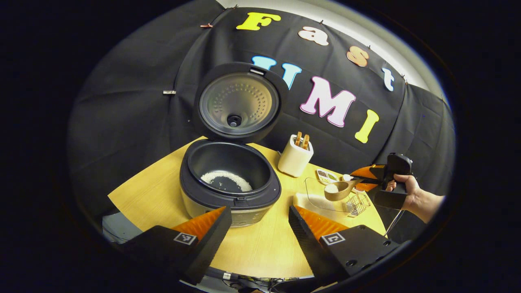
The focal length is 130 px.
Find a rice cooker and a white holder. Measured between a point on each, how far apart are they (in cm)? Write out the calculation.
Rice cooker: pixel (229, 178), depth ≈ 37.1 cm
White holder: pixel (295, 157), depth ≈ 55.3 cm
Difference in the image plane ≈ 25.3 cm
Depth difference = 55.3 − 37.1 = 18.2 cm
Distance = √(difference in the image plane² + depth difference²) = √(25.3² + 18.2²) = 31.2 cm
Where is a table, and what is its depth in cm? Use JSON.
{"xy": [261, 248], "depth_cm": 23.1}
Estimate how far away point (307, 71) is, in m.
0.67
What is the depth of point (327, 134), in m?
0.81
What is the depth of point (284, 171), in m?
0.59
